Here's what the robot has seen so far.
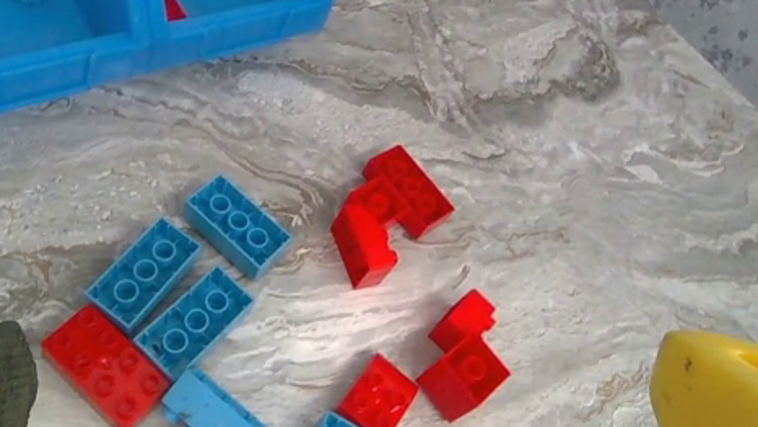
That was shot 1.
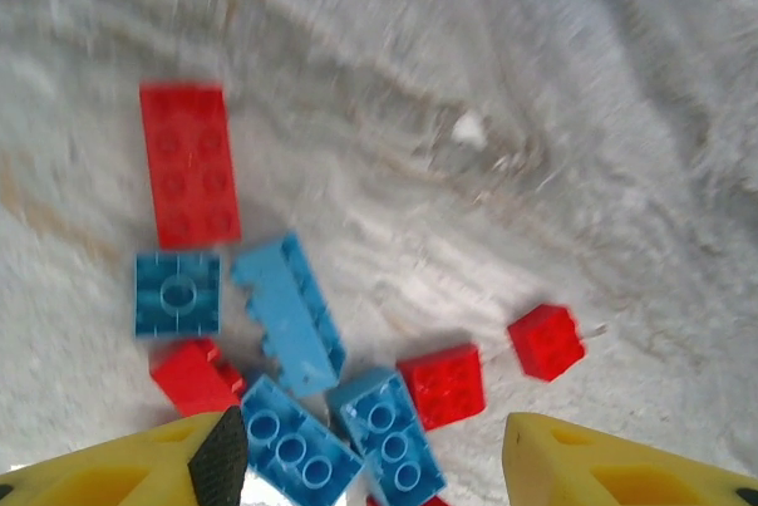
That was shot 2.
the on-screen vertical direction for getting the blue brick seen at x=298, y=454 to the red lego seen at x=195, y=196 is up
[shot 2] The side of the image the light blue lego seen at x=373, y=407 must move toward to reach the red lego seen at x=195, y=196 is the left.
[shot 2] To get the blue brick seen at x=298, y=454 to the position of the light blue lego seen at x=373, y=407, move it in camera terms 3.2 centimeters right, 1.6 centimeters up and 1.2 centimeters forward.
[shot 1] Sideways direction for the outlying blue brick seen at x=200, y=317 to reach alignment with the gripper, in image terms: right.
